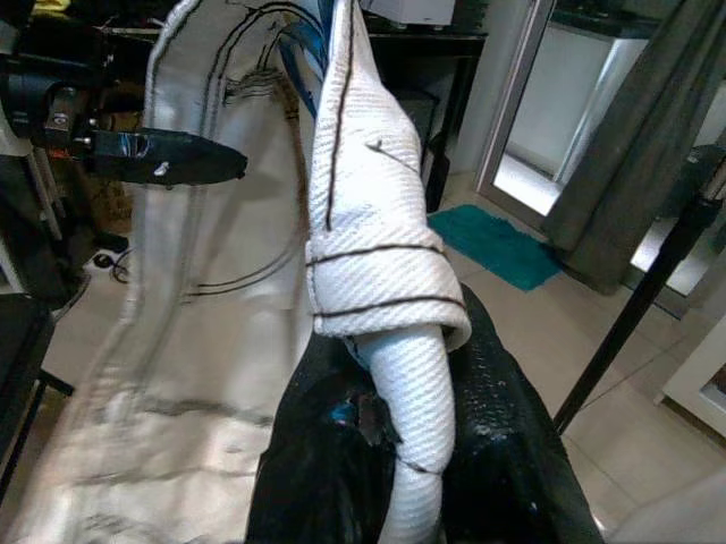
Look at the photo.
(1) How far away from the viewer does point [322, 229] sit?
1. 191 millimetres 2. 132 millimetres 3. 62 millimetres 4. 90 millimetres
Solution: 3. 62 millimetres
(2) Can you tell how far point [390, 349] is from the camera?
1. 60 millimetres 2. 28 millimetres
Solution: 1. 60 millimetres
(3) nearer the camera? point [580, 396] or point [125, 159]
1. point [580, 396] 2. point [125, 159]
Solution: 2. point [125, 159]
(4) Next, the distance between point [390, 349] and point [322, 229].
Solution: 18 millimetres.
(5) Along the viewing direction, how far away is point [39, 329]?
1. 867 millimetres 2. 496 millimetres 3. 1516 millimetres 4. 2651 millimetres
Solution: 1. 867 millimetres
(6) So how far away from us is point [446, 414] in this picture?
1. 58 millimetres 2. 105 millimetres 3. 188 millimetres
Solution: 1. 58 millimetres
(7) For this image, determine the depth of point [67, 144].
1. 218 millimetres 2. 411 millimetres
Solution: 1. 218 millimetres
